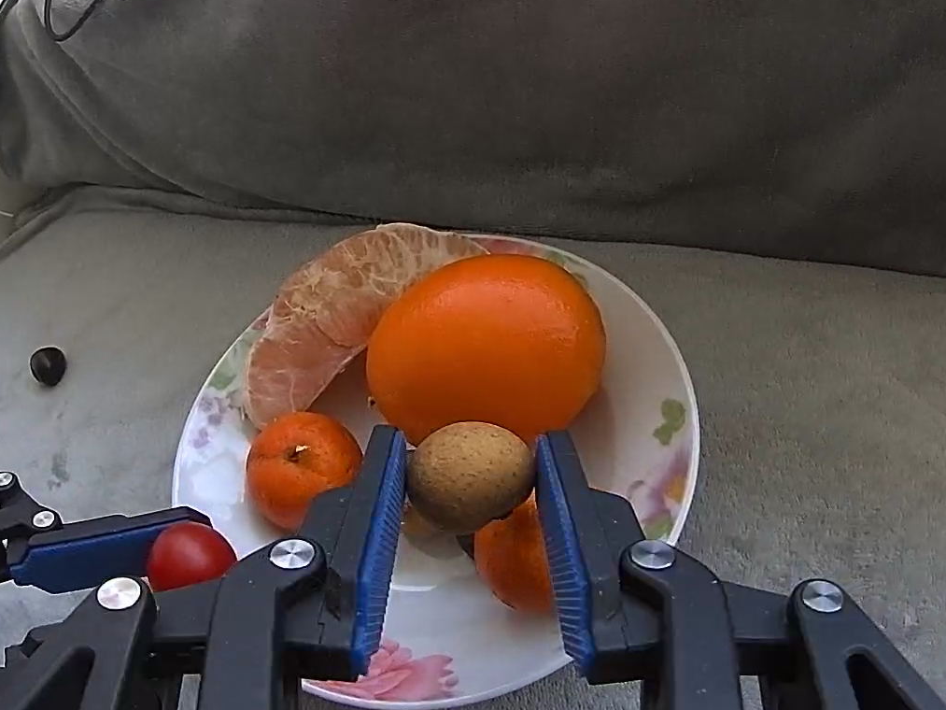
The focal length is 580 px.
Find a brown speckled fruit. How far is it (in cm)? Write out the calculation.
Location: (473, 470)
Opposite edges: (445, 426), (493, 519)
Span in the image = √((493 - 445)² + (519 - 426)²) = 105 px
Physical span ≈ 2.2 cm
Distance from the camera = focal length × physical span / span in the image = 580 × 2.2 / 105 = 12.2 cm
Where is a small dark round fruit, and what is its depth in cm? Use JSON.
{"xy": [48, 364], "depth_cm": 27.5}
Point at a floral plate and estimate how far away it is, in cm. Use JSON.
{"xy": [452, 647], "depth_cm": 13.7}
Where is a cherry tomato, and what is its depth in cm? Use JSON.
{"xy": [188, 555], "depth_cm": 11.7}
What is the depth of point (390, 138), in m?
0.261
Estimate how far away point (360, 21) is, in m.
0.210
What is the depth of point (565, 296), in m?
0.166
